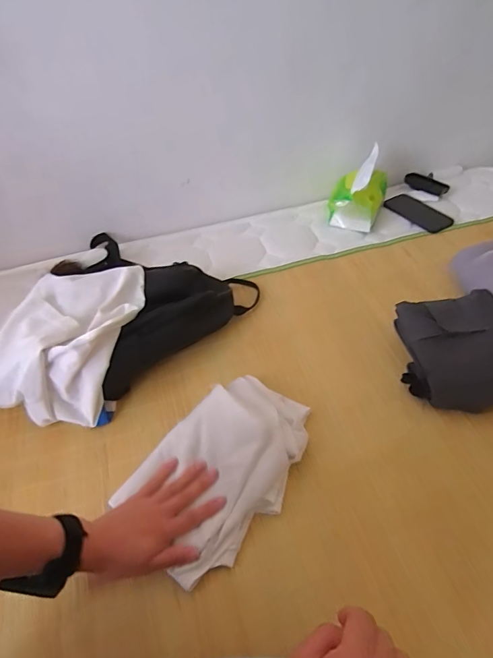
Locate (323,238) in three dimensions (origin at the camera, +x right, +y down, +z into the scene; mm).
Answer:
(179, -210, 940)

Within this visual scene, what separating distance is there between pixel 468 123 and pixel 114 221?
89.1cm

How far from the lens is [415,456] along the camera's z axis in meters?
0.548

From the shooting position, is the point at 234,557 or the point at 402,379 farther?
the point at 402,379

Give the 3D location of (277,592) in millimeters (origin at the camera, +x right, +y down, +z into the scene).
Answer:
(37, 320, 493)

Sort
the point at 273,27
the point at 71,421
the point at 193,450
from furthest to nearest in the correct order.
the point at 273,27
the point at 71,421
the point at 193,450

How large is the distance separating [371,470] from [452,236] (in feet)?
1.948

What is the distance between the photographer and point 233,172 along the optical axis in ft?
3.070

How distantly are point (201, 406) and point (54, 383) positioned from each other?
0.211 meters

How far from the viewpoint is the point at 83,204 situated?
35.02 inches

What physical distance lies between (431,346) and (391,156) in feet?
2.031

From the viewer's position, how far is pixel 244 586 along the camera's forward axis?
1.640ft

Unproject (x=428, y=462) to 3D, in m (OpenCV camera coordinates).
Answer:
(0.242, 0.177, 0.540)

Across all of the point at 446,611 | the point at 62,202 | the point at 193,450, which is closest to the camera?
the point at 446,611

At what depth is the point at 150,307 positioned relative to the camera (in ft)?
2.249

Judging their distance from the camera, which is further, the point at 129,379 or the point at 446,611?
the point at 129,379

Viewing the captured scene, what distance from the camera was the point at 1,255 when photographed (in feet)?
2.961

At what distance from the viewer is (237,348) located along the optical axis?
2.386 feet

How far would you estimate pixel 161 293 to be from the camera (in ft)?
2.321

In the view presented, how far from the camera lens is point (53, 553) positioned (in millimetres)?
409

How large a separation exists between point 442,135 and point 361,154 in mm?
207

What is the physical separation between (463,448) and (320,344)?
10.31 inches

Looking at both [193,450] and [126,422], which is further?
[126,422]
